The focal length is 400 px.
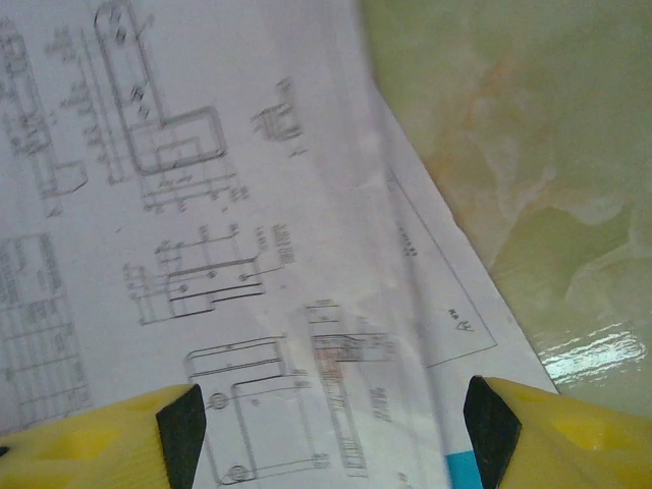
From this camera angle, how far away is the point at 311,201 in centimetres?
16.1

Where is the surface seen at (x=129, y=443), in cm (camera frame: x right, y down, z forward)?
(-3.2, 3.2, 6.4)

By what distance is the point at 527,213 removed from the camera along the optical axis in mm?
131

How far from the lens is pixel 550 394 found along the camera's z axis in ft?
0.258

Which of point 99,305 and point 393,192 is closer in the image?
point 393,192

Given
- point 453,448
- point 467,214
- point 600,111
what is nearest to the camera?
point 600,111

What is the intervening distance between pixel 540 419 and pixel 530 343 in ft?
0.276

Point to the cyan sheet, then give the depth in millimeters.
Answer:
(464, 471), 172 millimeters

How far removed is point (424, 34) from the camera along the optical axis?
0.126 metres

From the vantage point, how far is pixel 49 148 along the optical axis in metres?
0.188

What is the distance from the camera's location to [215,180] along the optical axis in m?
0.175

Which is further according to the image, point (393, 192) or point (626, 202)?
point (393, 192)

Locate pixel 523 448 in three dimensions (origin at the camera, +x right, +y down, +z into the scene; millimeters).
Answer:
(34, 35, 68)

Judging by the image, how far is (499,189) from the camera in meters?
0.132

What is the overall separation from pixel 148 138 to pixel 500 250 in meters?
0.156

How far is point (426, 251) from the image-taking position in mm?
149

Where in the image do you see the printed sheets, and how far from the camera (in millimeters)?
[204, 204], 178 millimeters

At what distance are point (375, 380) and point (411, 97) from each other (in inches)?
4.68
